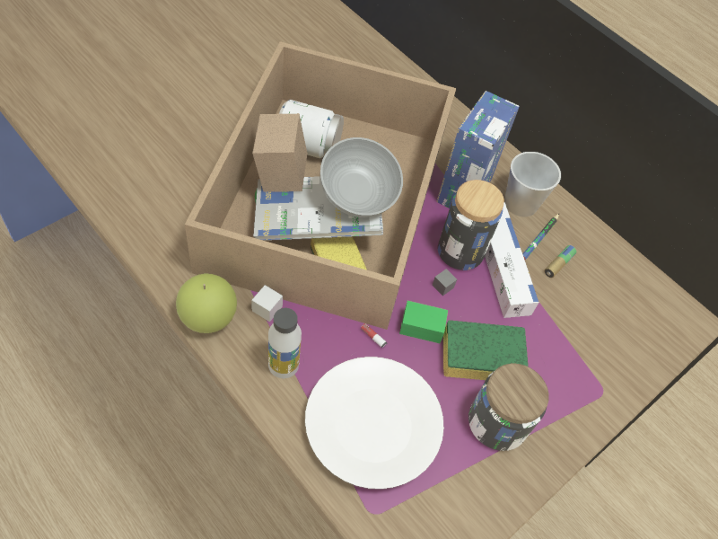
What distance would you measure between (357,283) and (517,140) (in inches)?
26.85

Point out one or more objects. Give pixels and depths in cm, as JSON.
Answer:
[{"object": "plate", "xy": [374, 422], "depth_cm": 99.3}, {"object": "box", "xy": [477, 145], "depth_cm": 108.4}, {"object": "block", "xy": [267, 303], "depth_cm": 104.6}]

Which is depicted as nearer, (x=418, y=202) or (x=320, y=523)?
(x=418, y=202)

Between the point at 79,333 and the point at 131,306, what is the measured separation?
155 mm

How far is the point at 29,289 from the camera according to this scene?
6.846 ft

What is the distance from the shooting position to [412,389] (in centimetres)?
101.5

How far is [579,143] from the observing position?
1400 mm

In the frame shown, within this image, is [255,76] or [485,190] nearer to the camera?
[485,190]

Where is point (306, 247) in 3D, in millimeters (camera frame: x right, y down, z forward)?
(-81, -34, 1141)

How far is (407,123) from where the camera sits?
127.9 centimetres

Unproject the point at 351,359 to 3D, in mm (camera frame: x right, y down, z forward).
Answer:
(-10, 124, 1021)

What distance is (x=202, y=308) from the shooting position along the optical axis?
98.9cm

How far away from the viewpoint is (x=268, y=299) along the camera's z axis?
105.0 centimetres

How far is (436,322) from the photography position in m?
1.057

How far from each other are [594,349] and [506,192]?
291mm

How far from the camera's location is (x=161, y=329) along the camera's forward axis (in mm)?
2060

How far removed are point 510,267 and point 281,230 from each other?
34.6 centimetres
